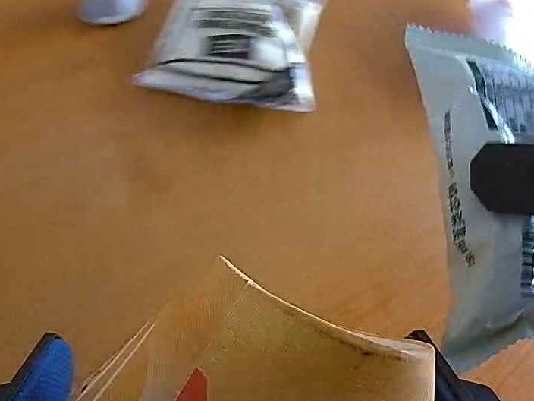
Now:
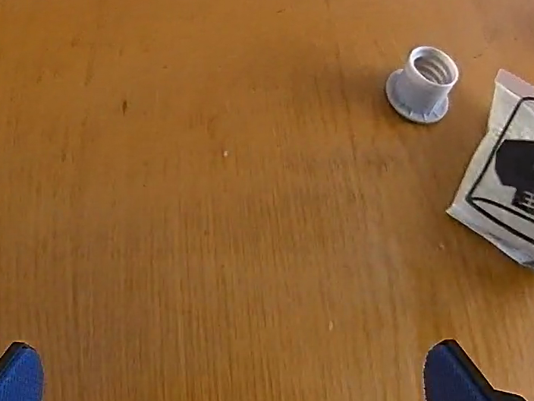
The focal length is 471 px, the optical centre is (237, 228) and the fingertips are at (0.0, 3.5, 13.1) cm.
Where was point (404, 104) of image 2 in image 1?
[92, 13]
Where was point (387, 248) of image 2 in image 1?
[91, 130]
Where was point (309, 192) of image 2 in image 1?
[12, 109]
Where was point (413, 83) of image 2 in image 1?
out of view
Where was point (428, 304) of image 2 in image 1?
[137, 163]
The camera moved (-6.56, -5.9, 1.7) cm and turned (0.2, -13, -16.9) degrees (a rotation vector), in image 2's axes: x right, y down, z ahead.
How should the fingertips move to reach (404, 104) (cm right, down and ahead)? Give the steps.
In image 1: (92, 13)
Lens distortion: too large to triangulate
Estimated depth ≈ 20.4 cm
Right of the camera ≈ 7.8 cm
Down from the camera ≈ -5.8 cm
Offset = (right, down, depth) - fingertips = (7.8, -5.8, 20.4) - (0.0, 3.5, 13.1) = (7.8, -9.3, 7.3) cm
Would closing now pinch that exact spot? no
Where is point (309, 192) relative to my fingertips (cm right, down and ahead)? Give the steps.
In image 1: (12, 109)
Lens distortion: too large to triangulate
Estimated depth ≈ 19.1 cm
Right of the camera = (x - centre x) · depth / focal length = (309 - 237) · 19.1 / 471 = 2.9 cm
Down from the camera = (y - centre y) · depth / focal length = (192 - 228) · 19.1 / 471 = -1.5 cm
Offset = (right, down, depth) - fingertips = (2.9, -1.5, 19.1) - (0.0, 3.5, 13.1) = (2.9, -5.0, 6.0) cm
Would closing now pinch that exact spot? no
